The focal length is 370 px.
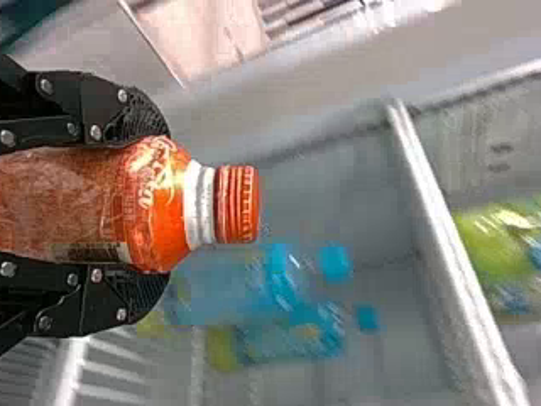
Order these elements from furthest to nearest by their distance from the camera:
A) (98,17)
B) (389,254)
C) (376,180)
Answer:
1. (98,17)
2. (389,254)
3. (376,180)

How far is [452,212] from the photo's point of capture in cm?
47.1

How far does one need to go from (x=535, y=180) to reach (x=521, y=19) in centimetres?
23.0

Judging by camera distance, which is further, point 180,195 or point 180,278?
point 180,278

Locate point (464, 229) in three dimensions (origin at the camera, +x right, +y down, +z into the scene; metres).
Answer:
(0.132, 0.018, 0.244)

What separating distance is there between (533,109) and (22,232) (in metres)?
0.410

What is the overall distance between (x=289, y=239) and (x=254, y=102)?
9.29 inches

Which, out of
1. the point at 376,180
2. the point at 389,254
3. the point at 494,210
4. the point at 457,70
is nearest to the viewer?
the point at 494,210

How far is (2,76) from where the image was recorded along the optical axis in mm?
107

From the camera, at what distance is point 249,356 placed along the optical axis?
1.398 feet

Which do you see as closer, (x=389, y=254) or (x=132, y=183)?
(x=132, y=183)

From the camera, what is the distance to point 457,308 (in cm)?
20.2

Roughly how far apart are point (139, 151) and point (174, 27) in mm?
1317

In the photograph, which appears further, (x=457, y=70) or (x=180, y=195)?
(x=457, y=70)

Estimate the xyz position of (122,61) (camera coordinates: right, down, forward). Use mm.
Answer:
(-449, -430, 1129)

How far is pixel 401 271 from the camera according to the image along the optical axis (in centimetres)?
57.6

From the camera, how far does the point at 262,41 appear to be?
2.842 meters

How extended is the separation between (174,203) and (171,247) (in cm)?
1.8

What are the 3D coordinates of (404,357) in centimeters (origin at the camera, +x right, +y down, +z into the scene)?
(19.2, 22.1, 51.5)

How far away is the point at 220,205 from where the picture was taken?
14.3 centimetres

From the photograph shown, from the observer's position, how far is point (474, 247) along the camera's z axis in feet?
0.773

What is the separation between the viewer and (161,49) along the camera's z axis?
114.1 centimetres

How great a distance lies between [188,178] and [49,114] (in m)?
0.051
